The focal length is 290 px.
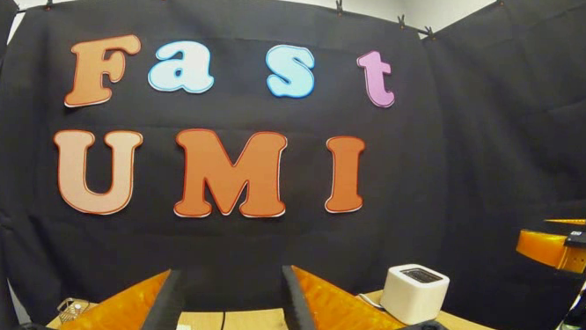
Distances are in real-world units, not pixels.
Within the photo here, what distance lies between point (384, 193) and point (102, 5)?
4.548 feet

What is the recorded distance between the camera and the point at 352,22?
104.0 centimetres

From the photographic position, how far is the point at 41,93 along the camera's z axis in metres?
0.670

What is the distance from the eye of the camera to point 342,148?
955 millimetres

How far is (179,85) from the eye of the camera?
847 millimetres

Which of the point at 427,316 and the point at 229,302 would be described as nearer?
the point at 427,316

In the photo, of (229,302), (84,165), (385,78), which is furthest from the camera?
(385,78)

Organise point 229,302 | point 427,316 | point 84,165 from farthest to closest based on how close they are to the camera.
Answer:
1. point 229,302
2. point 84,165
3. point 427,316

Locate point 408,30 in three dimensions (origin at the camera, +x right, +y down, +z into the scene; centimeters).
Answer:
(54.0, -63.3, 102.6)

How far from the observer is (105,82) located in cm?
76.2

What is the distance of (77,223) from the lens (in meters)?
0.710

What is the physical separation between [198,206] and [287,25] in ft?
2.788

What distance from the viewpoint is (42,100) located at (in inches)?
26.53

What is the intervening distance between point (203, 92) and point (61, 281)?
96.6 centimetres

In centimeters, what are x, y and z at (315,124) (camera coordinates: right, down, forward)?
(7.9, -15.4, 95.1)

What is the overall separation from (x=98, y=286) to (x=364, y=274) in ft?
3.098

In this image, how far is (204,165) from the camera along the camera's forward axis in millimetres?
835

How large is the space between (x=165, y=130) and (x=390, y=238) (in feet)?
2.853

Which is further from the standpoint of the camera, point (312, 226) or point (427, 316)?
point (312, 226)

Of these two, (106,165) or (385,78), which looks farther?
(385,78)

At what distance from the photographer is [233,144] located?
873 millimetres

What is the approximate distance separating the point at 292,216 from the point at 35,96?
1036mm

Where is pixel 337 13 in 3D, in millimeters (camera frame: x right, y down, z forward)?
(228, -721, 1045)
